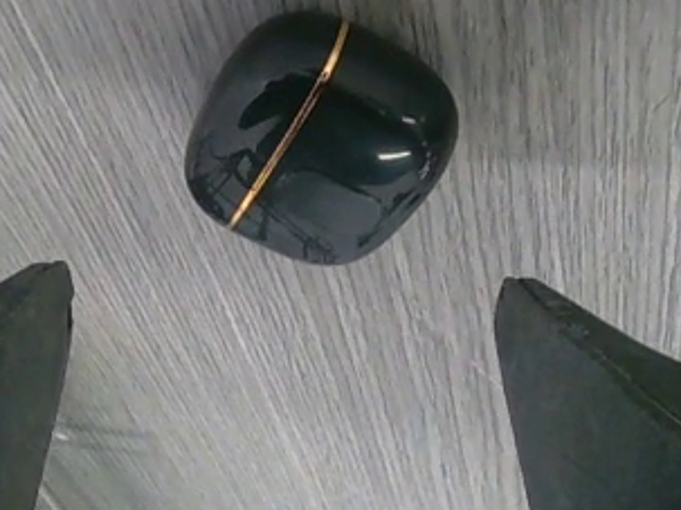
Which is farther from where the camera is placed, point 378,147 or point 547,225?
point 547,225

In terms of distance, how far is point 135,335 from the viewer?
0.255 m

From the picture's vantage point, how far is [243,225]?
17.3cm

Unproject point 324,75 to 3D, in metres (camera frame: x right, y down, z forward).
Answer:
(-0.003, -0.030, 0.147)

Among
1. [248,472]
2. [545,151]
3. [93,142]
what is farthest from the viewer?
[248,472]

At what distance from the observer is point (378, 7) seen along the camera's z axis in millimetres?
155

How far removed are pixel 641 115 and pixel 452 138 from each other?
1.40 inches

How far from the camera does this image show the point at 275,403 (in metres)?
0.267

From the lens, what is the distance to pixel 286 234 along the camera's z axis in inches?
6.78

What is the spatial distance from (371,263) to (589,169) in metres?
0.057

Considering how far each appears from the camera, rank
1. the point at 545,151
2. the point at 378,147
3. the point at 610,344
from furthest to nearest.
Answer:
the point at 545,151
the point at 378,147
the point at 610,344

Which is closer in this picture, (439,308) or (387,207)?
(387,207)

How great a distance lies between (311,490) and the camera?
30.6cm

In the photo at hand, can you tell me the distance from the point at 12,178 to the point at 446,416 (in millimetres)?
134

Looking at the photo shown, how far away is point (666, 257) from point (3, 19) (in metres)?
0.147

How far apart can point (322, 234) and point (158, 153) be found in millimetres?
49

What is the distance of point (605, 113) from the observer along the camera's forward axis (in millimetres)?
164

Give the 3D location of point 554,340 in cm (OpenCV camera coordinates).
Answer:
(2.9, 1.1, 12.1)

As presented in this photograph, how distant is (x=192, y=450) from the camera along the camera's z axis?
302 millimetres

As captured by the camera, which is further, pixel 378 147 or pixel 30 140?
pixel 30 140

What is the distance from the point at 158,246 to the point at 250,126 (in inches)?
2.95

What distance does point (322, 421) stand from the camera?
0.269m

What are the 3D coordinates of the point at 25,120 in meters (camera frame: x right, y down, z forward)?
(-0.072, -0.031, 0.196)
